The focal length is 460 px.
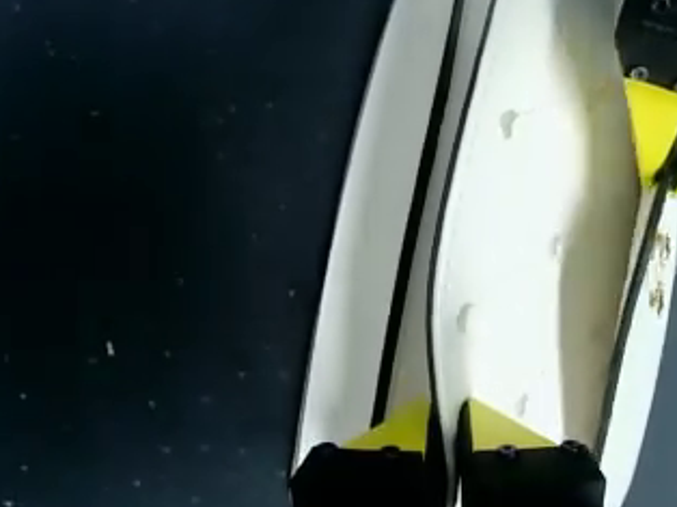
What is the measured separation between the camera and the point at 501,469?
76 mm

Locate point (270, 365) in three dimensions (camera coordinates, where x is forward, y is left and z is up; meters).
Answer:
(0.128, 0.020, -0.032)

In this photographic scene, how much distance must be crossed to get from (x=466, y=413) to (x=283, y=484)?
67 mm

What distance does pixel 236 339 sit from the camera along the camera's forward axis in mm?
124

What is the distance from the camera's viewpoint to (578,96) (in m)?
0.115

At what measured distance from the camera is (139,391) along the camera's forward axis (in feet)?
0.365

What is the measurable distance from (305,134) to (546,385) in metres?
0.102

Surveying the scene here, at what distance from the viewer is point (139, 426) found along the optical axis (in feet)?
0.364

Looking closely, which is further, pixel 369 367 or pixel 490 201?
pixel 369 367

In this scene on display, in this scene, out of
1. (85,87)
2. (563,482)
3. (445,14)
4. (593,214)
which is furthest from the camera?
(445,14)

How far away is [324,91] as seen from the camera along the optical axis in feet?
0.436

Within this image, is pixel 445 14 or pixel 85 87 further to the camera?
pixel 445 14

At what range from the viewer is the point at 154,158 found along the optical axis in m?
0.112

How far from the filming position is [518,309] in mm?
110

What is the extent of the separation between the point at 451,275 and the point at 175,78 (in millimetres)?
88

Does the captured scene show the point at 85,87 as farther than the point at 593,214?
No

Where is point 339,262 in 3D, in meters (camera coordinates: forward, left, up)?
(0.136, 0.000, -0.003)

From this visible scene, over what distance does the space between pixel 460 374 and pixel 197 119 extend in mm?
94

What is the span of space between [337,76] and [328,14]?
0.022m

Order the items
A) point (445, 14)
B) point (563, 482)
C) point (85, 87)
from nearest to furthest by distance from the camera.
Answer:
point (563, 482) < point (85, 87) < point (445, 14)

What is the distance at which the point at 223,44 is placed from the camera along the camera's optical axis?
118mm

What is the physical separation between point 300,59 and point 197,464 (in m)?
0.121

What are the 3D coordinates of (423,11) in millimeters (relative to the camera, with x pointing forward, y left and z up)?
(145, -27, 86)
